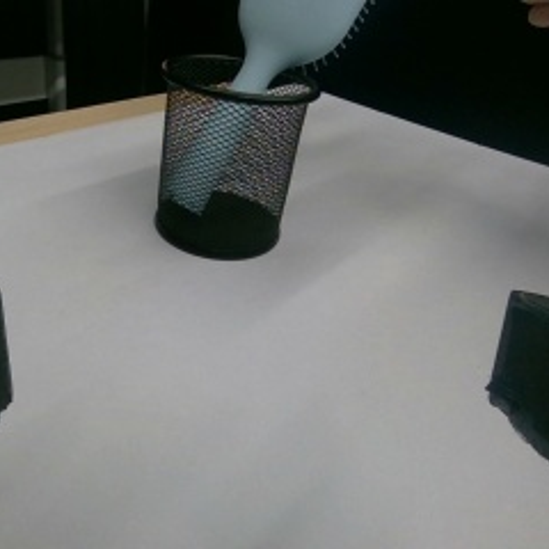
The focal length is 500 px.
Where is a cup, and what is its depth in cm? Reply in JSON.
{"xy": [232, 136], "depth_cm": 25.9}
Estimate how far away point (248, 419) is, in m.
0.209
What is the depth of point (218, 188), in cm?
27.9
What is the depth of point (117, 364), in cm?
22.5
